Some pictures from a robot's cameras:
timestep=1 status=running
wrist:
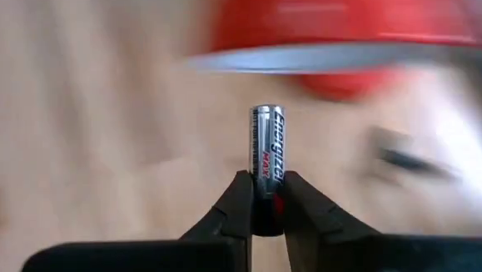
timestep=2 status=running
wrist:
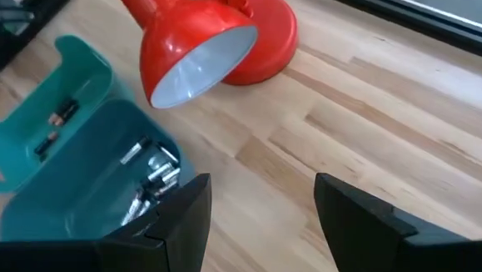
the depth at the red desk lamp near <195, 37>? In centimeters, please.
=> 20.3 centimetres
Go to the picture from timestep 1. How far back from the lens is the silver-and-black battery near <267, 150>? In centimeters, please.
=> 9.7 centimetres
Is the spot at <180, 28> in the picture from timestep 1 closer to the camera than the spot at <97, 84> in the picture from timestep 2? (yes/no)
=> Yes
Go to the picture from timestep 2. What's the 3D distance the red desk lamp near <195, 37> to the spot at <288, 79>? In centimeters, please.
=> 19.7 centimetres
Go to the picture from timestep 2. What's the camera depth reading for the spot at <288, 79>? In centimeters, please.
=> 37.3 centimetres
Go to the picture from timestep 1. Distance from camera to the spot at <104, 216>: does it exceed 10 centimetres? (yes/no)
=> Yes
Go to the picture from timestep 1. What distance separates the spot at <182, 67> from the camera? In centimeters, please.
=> 25.8 centimetres
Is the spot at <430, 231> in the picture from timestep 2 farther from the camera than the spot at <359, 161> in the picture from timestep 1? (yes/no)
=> No
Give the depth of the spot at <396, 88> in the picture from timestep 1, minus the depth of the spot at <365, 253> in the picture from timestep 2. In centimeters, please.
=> 21.4 centimetres
